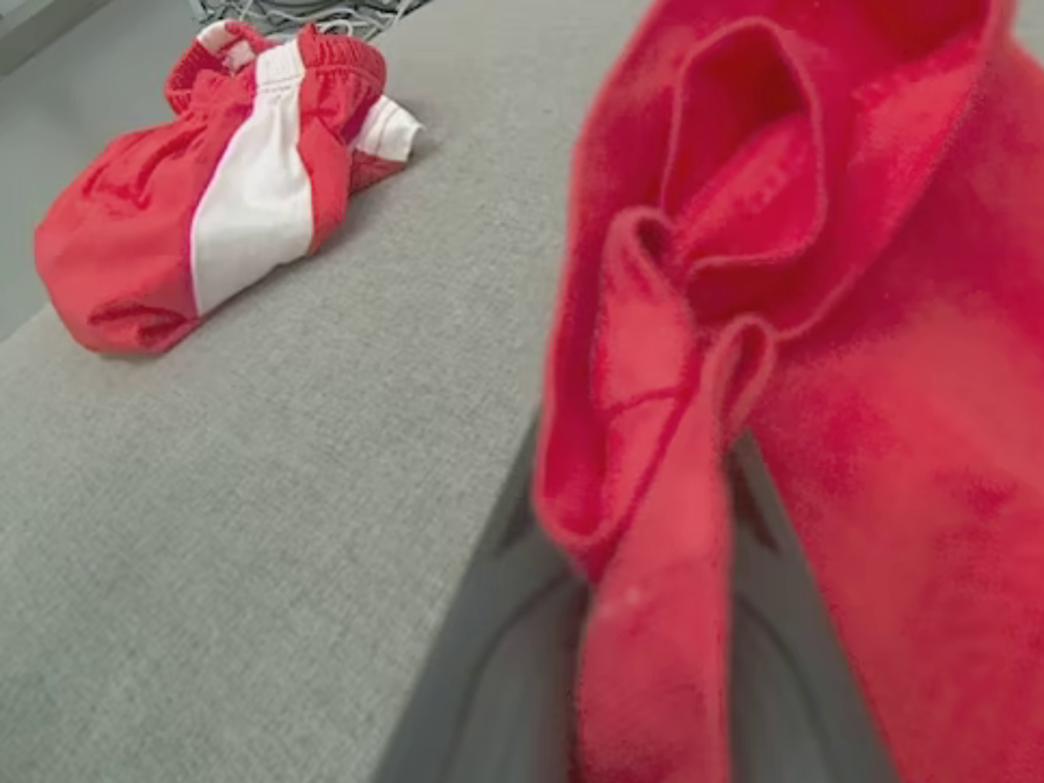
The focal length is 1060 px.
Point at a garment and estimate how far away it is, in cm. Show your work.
Pixel: (210, 197)
Opposite edges: (67, 327), (361, 41)
Size in the image = √((361 − 67)² + (327 − 41)²) = 410 px
True size ≈ 14.7 cm
Distance from the camera = focal length × true size ÷ size in the image = 1060 × 14.7 ÷ 410 = 38.0 cm
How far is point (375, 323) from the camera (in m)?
0.323
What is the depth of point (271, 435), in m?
0.303
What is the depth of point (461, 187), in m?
0.368
